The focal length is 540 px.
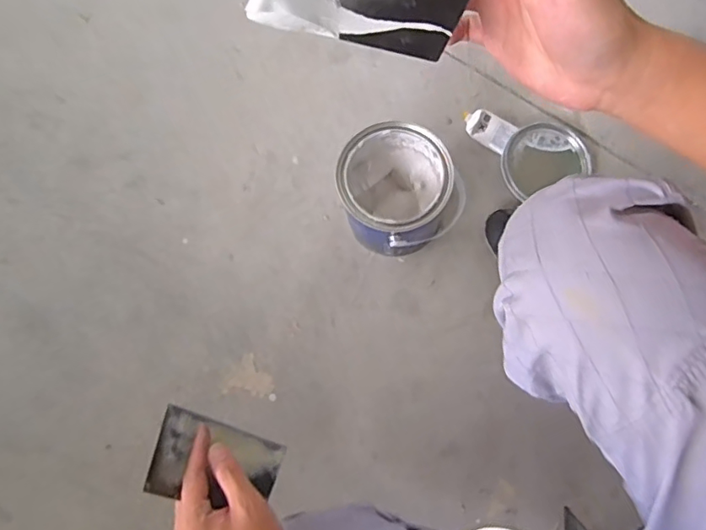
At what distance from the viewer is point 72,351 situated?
2.647 feet

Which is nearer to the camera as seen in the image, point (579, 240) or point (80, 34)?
point (579, 240)

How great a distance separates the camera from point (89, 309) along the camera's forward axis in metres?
0.817

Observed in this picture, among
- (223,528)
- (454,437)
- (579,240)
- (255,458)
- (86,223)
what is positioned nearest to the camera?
(579,240)

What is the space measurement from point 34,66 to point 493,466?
3.023ft

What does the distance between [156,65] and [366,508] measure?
0.732 m

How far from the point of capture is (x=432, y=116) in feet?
2.767

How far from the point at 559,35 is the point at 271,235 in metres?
0.601

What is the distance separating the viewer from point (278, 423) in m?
0.769

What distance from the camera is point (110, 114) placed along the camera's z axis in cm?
85.5

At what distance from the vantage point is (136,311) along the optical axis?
2.658ft

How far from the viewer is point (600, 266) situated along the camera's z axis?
0.996ft

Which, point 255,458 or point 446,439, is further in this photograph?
point 446,439

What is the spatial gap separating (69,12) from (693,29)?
42.82 inches

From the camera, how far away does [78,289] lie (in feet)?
2.700

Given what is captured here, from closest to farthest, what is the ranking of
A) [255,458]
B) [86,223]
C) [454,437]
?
[255,458], [454,437], [86,223]

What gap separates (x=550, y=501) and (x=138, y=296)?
632 millimetres

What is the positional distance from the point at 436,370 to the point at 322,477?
202 millimetres

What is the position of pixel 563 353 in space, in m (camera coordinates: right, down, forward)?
(0.131, 0.054, 0.330)

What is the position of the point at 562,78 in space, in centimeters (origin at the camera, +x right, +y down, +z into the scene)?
(12.4, -11.0, 29.8)

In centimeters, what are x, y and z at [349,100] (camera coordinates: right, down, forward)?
(-0.4, -26.6, 84.4)

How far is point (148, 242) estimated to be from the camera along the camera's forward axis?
828 millimetres

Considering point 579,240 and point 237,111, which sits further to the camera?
point 237,111
